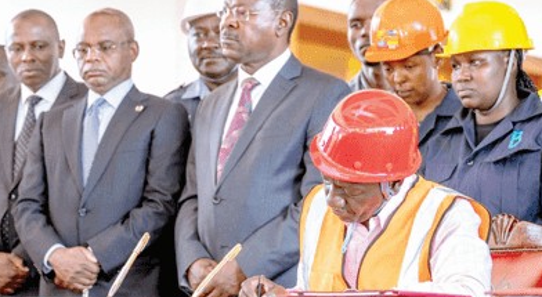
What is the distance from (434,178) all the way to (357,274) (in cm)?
245

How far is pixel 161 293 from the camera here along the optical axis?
31.7ft

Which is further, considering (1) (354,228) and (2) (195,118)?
(2) (195,118)

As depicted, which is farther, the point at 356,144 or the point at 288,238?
the point at 288,238

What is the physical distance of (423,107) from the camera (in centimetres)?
962

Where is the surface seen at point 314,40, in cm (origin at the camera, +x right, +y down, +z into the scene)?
(32, -79, 2022)

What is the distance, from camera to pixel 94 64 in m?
10.2

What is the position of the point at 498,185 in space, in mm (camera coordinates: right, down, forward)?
(702, 115, 8512)

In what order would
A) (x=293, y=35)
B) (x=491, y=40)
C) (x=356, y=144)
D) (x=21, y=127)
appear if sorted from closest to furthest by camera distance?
1. (x=356, y=144)
2. (x=491, y=40)
3. (x=21, y=127)
4. (x=293, y=35)

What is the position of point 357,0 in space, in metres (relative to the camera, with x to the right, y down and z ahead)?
(0.35, -0.60, 11.17)

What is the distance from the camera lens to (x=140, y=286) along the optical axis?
377 inches

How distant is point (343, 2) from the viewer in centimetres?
2049

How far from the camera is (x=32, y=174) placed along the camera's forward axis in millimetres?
10085

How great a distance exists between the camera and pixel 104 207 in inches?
383

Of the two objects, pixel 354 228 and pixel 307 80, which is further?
pixel 307 80

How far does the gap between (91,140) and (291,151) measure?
116cm

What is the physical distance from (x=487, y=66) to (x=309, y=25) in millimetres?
11252

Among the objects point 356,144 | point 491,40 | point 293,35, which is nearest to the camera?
point 356,144

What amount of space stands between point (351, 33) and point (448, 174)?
2.38 metres

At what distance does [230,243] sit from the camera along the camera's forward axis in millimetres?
9057

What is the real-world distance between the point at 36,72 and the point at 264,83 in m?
1.93

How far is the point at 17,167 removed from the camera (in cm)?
1046

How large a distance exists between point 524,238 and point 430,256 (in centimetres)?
90
